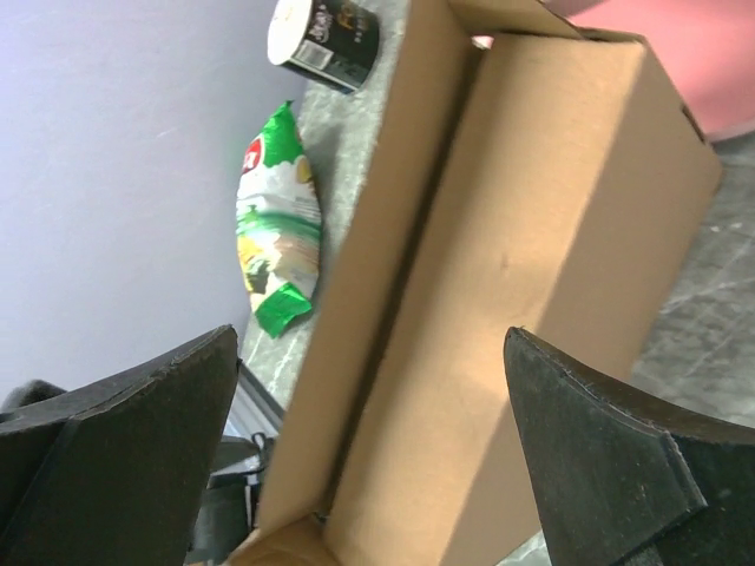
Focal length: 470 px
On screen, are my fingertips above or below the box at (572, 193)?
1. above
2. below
2. below
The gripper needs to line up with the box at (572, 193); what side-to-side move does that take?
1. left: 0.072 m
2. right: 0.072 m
2. right: 0.072 m
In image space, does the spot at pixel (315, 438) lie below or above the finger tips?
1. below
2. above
1. below
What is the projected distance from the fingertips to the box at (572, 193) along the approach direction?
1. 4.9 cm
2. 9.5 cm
1. 4.9 cm
